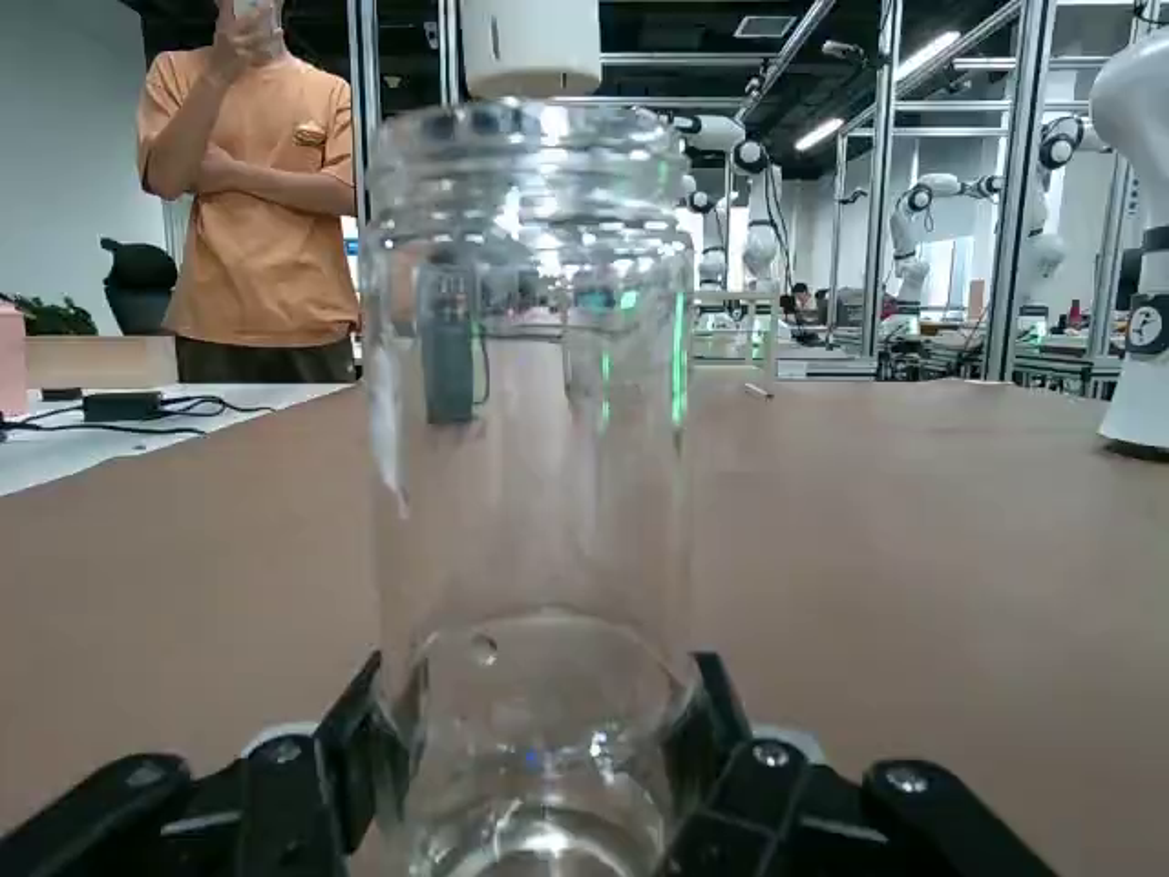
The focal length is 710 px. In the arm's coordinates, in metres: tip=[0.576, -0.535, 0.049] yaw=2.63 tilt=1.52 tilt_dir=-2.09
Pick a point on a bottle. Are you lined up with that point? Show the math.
Bottle: pixel (537, 684)
Going straight down, the gripper lands: below the picture
Gap right in the picture ≈ 0.000 m
Gap up in the picture ≈ -0.038 m (as if seen from straight overhead; perspective puts the point's pixel above the landing spot)
Picture right, in the arm's axes = (cos(yaw), sin(yaw)) = (cos(2.63), sin(2.63)) = (-0.872, 0.490)
Picture up, in the arm's axes = (-sin(yaw), cos(yaw)) = (-0.490, -0.872)
Move = gap right · picture right + gap up · picture up = 0.000 · (-0.872, 0.490) + (-0.038) · (-0.490, -0.872) = (0.019, 0.033) m
Goal = tip + move = (0.576, -0.535) + (0.019, 0.033) = (0.595, -0.502) m
Distance to move = √(0.019² + 0.033²) = 0.038 m
Lined up (within 0.02 m)? 0.038 ≥ 0.02, so no
